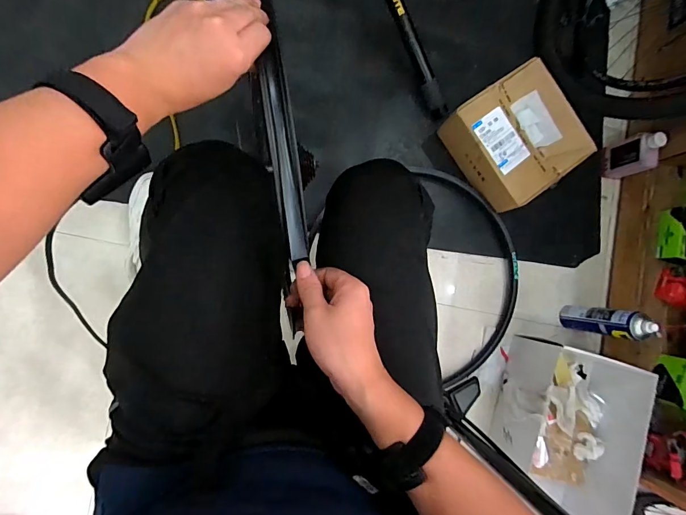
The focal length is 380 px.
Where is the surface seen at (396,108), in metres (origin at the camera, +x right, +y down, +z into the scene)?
(0.139, -0.386, 0.987)

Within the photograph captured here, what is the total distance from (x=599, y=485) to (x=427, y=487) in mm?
1018

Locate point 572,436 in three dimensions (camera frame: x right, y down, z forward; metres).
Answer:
(0.589, 0.458, 0.977)

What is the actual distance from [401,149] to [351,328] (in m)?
0.778

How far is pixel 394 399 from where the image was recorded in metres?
0.304

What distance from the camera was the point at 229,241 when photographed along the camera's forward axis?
414 millimetres

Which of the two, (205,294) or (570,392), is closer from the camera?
(205,294)

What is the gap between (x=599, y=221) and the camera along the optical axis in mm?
1093

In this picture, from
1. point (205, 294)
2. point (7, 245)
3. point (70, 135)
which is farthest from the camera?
point (205, 294)

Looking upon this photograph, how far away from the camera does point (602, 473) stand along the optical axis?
0.994 m

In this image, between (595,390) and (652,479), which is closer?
(652,479)

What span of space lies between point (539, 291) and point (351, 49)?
82.5 centimetres

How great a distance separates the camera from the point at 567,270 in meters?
1.060

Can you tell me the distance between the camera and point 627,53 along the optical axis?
102.2 centimetres

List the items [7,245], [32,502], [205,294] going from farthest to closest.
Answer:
1. [32,502]
2. [205,294]
3. [7,245]

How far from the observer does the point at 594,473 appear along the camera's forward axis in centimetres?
101.9

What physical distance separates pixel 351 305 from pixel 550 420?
0.926 metres

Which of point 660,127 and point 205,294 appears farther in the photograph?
point 660,127

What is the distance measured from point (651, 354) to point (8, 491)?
1.549 m

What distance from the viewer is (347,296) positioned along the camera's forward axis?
1.142 feet

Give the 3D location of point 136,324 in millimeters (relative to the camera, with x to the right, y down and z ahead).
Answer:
(-219, 71, 404)

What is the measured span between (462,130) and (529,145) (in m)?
0.174

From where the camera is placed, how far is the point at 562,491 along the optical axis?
1.110m
